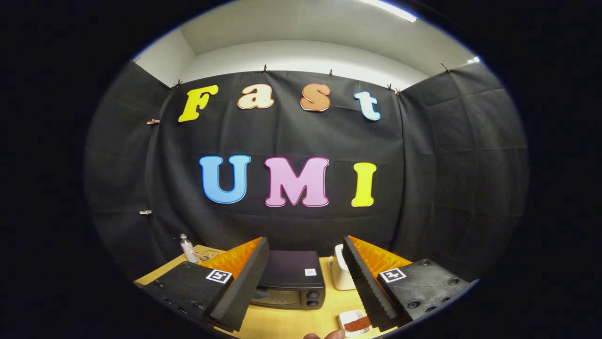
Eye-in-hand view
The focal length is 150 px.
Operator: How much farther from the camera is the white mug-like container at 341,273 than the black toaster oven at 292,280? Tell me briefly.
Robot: About 7.6 cm.
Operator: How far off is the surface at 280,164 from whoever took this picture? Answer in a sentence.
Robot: The depth is 81.0 cm.
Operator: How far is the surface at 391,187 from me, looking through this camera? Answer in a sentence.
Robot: I'd estimate 89.7 cm.
